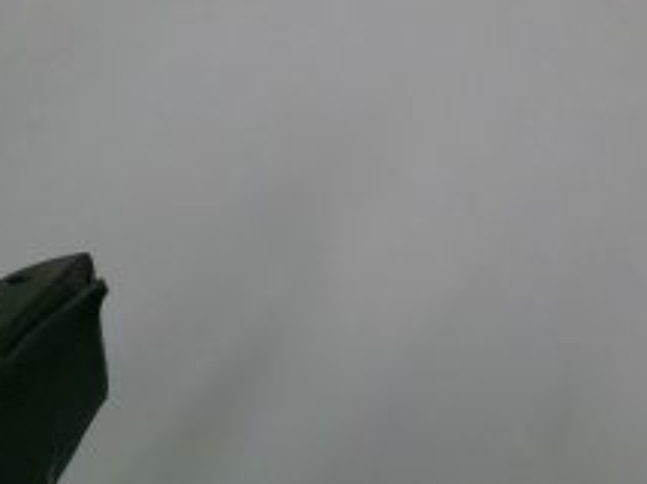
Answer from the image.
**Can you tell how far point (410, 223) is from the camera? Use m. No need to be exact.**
0.19 metres.

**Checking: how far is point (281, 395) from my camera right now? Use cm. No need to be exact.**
17 centimetres.

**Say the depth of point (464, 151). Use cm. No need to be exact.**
20 centimetres.

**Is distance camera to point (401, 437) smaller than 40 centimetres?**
Yes.

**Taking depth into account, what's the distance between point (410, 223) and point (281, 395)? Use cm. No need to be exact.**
6 centimetres.

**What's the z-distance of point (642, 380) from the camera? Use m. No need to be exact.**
0.19 metres.

